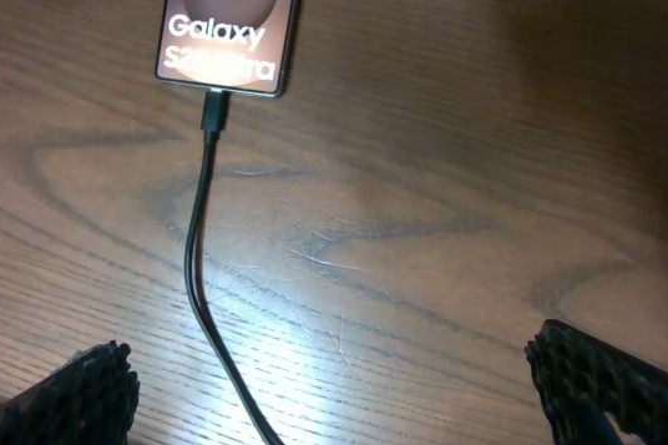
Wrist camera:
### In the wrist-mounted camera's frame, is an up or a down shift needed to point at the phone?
up

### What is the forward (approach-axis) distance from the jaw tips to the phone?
7.2 inches

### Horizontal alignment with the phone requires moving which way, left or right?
left

